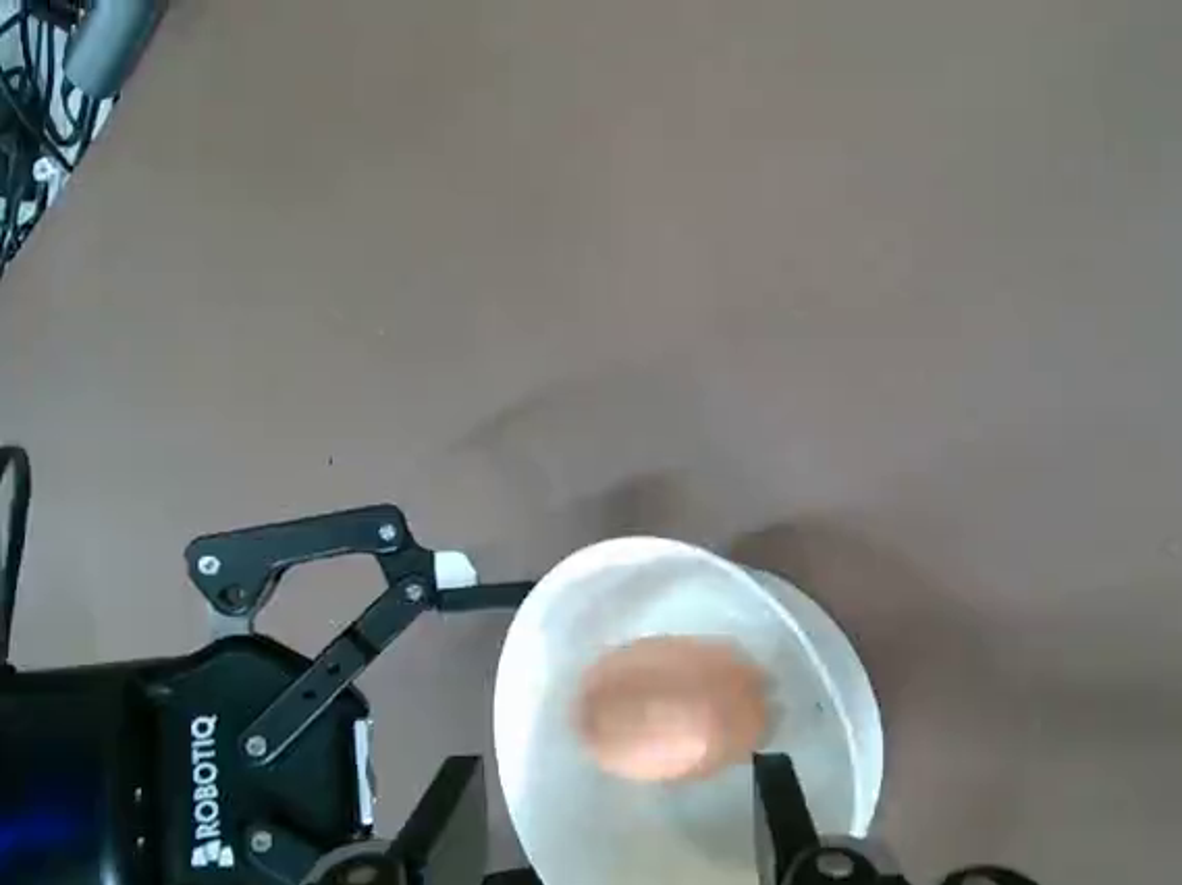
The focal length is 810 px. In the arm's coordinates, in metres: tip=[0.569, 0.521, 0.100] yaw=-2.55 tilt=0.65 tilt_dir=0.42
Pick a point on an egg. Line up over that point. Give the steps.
Egg: at (665, 709)
Spot straight below the gripper: (816, 696)
Error right in the picture ≈ -0.029 m
Error up in the picture ≈ -0.002 m
Picture right, in the arm's axes = (cos(yaw), sin(yaw)) = (cos(-2.55), sin(-2.55)) = (-0.830, -0.558)
Picture up, in the arm's axes = (-sin(yaw), cos(yaw)) = (0.558, -0.830)
Move = error right * picture right + error up * picture up = -0.029 * (-0.830, -0.558) + (-0.002) * (0.558, -0.830) = (0.023, 0.018) m
Goal = tip + move = (0.569, 0.521) + (0.023, 0.018) = (0.592, 0.539) m
Distance to move = sqrt(0.023^2 + 0.018^2) = 0.029 m
Lined up already (within 0.02 m)? 0.029 >= 0.02, so no
